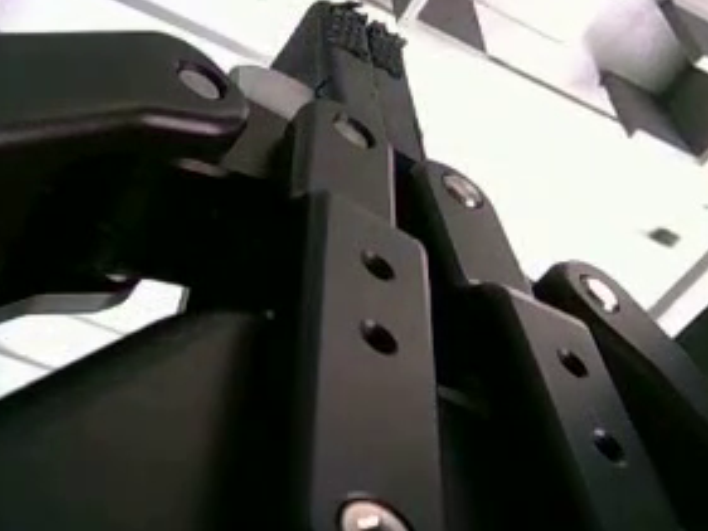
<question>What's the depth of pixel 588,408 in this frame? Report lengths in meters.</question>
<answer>0.101 m.</answer>
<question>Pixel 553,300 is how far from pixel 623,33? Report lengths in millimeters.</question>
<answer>263 mm.</answer>
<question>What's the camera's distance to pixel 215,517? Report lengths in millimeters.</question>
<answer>75 mm.</answer>
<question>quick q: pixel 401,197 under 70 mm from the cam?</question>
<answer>No.</answer>
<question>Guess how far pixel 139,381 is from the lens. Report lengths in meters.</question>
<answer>0.082 m.</answer>
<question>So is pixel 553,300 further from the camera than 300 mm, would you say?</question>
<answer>No.</answer>
